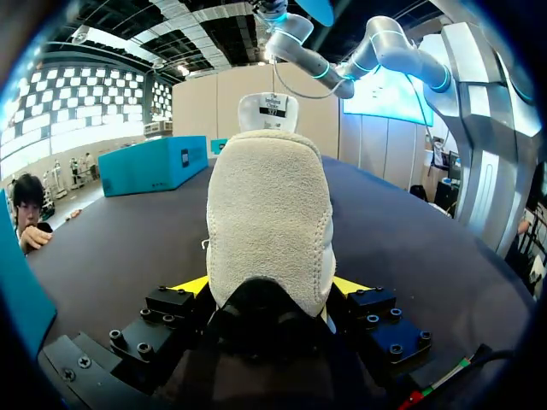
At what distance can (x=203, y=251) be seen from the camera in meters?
0.194

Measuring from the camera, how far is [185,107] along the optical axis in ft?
6.985

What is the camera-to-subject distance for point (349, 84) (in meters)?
0.513

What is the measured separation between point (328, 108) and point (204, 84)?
1.717 metres

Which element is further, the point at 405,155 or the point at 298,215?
the point at 405,155

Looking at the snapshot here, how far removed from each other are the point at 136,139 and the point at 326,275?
805.4cm

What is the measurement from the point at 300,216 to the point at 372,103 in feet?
6.823

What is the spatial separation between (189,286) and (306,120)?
223.8cm

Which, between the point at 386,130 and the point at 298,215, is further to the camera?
the point at 386,130

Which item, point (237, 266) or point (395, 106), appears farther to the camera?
point (395, 106)

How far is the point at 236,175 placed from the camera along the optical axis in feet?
0.242

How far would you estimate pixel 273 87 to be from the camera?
192.4cm

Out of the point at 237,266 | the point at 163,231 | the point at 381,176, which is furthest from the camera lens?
the point at 381,176

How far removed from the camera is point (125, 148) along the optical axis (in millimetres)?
358

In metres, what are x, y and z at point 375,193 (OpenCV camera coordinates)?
(0.250, -0.038, 0.384)

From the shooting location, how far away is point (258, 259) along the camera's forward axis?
70 mm

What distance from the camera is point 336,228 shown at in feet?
0.783

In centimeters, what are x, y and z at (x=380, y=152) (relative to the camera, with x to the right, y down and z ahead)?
(152.5, -79.6, 211.7)

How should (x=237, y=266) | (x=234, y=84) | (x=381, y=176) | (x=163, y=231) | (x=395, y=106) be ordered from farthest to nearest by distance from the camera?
(x=381, y=176), (x=234, y=84), (x=395, y=106), (x=163, y=231), (x=237, y=266)

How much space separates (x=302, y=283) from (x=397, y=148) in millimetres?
2840

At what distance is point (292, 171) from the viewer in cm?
7.3

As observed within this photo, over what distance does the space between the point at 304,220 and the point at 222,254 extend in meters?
0.037

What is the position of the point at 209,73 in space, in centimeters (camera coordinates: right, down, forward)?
(-252.0, -552.1, 546.6)
